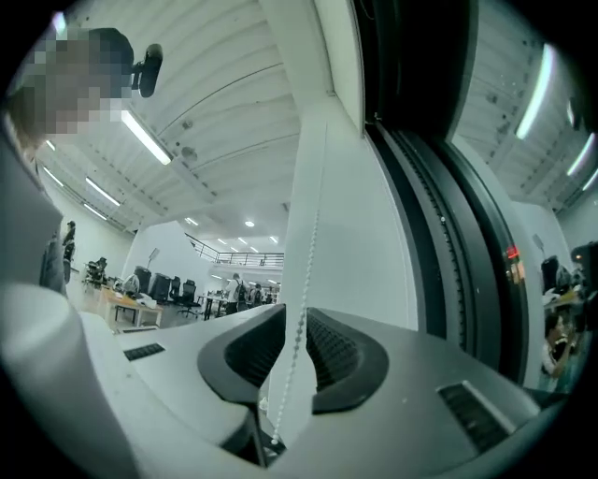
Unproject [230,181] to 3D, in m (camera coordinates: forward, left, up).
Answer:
(1.921, 0.980, 0.845)

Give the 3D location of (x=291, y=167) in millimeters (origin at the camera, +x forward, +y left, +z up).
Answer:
(1657, 48, 882)

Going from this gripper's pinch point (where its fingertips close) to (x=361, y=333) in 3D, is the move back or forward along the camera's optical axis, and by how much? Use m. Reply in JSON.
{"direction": "back", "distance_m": 0.046}

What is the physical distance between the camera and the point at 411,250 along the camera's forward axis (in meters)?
0.204

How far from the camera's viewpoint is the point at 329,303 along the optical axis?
0.719ft

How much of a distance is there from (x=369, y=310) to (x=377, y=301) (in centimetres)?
1.9

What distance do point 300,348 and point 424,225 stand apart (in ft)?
0.981

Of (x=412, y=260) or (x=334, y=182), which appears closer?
(x=412, y=260)

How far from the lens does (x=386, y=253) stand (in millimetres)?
229

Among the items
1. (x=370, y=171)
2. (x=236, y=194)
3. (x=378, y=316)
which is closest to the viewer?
(x=378, y=316)

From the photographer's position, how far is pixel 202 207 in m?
2.231

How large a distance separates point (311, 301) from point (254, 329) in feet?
0.589

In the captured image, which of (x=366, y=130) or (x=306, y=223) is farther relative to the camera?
(x=366, y=130)

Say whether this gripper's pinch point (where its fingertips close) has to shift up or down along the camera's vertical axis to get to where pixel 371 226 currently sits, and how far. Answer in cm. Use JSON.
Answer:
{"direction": "up", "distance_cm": 7.6}

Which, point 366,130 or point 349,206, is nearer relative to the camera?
point 349,206

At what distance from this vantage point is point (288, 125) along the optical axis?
1.179 meters

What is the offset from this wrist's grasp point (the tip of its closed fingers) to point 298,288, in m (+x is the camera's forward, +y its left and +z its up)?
(0.140, -0.012, -0.038)

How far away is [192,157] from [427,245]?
1820 millimetres

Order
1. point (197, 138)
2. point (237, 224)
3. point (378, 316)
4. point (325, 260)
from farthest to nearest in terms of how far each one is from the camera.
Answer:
point (237, 224) > point (197, 138) > point (325, 260) > point (378, 316)

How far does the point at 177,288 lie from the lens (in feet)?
11.492

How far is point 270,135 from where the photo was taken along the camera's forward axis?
4.184 ft

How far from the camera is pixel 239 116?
1.077 meters

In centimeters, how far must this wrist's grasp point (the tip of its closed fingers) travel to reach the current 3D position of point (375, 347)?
7.2

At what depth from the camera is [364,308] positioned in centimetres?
19.6

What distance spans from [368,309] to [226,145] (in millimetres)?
1916

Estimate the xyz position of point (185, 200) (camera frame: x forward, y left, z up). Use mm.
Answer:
(2354, 2208, 755)

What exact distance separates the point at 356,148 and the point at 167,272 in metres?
5.291
